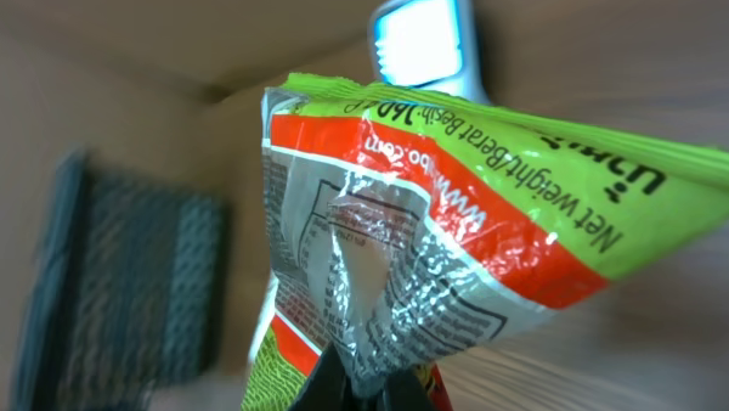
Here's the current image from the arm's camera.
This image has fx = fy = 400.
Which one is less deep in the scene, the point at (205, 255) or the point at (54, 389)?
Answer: point at (54, 389)
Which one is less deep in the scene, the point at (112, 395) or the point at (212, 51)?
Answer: point at (112, 395)
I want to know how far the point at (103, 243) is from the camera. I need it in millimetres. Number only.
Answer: 592
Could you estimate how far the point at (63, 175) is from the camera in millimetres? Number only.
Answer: 560
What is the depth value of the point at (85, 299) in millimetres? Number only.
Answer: 574
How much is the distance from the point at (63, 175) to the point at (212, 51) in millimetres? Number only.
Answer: 375
